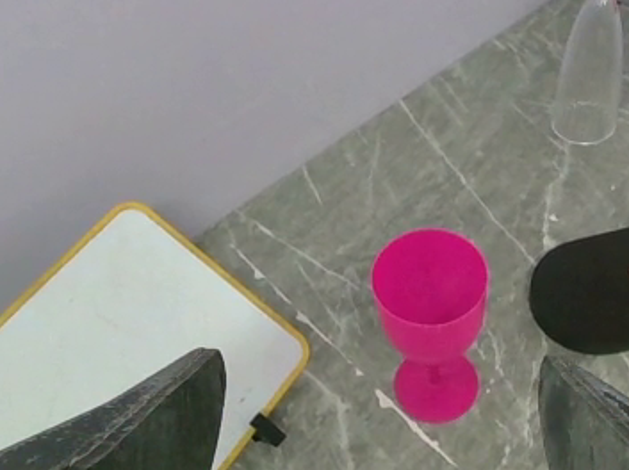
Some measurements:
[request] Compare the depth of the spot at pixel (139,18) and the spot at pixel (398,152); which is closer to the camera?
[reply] The spot at pixel (139,18).
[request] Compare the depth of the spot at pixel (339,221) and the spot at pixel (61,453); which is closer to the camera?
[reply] The spot at pixel (61,453).
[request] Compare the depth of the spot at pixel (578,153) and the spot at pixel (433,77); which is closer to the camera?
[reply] The spot at pixel (578,153).
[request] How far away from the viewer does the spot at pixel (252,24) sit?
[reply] Approx. 0.664 m.
